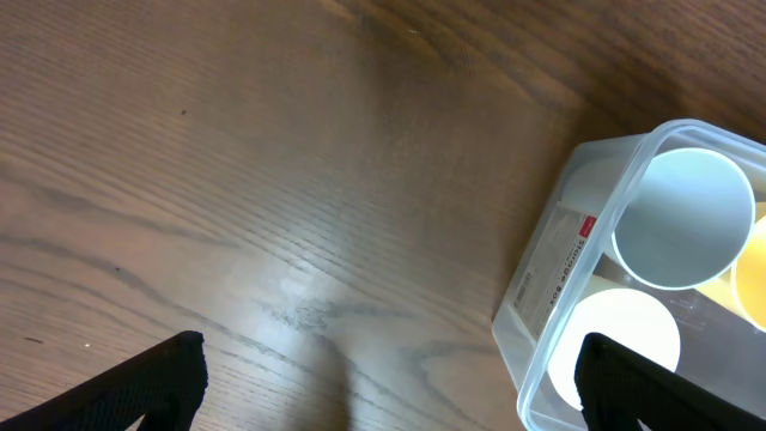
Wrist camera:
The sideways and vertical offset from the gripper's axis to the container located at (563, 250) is 11.1cm to the right and 5.4cm down.
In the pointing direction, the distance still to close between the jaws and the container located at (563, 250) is 13.8cm.
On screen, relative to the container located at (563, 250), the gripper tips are lower.
